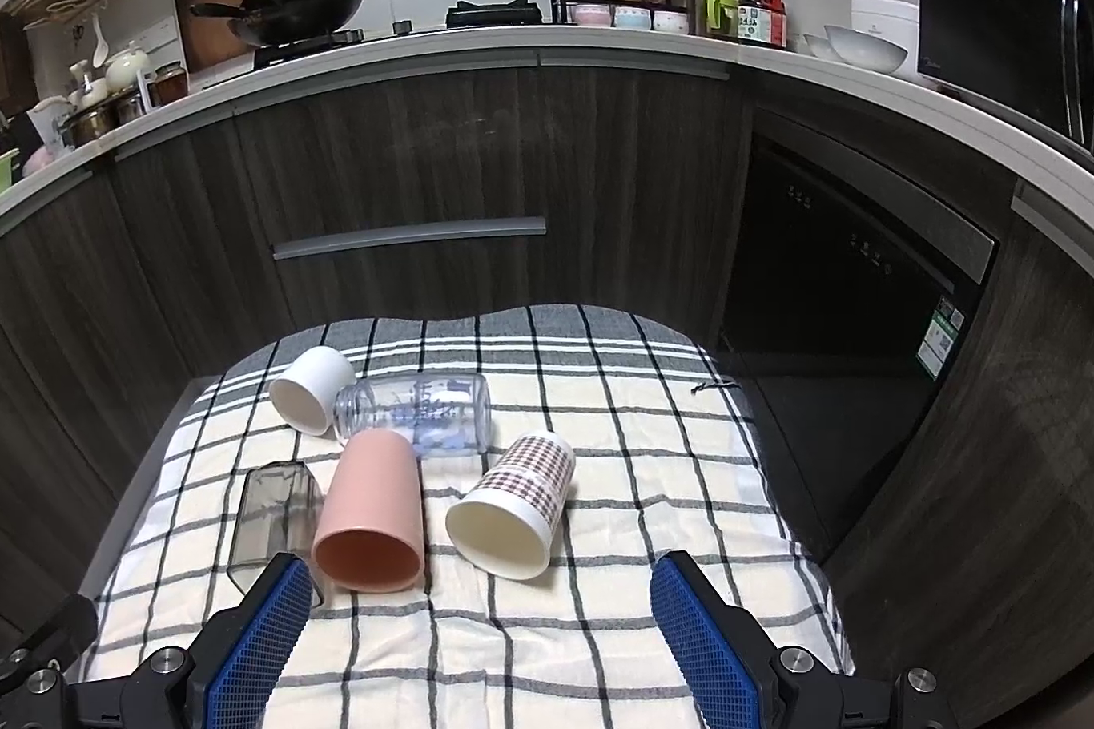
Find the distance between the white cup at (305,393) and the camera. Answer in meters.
Approximately 0.420 meters.

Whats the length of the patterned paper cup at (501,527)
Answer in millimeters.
Somewhere around 106 millimeters.

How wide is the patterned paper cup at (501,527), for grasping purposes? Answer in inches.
Around 2.4 inches across.

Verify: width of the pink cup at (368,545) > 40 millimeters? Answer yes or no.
Yes

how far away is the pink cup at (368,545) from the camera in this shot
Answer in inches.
13.4 inches.

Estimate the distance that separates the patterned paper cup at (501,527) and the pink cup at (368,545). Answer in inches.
Estimated: 4.0 inches.

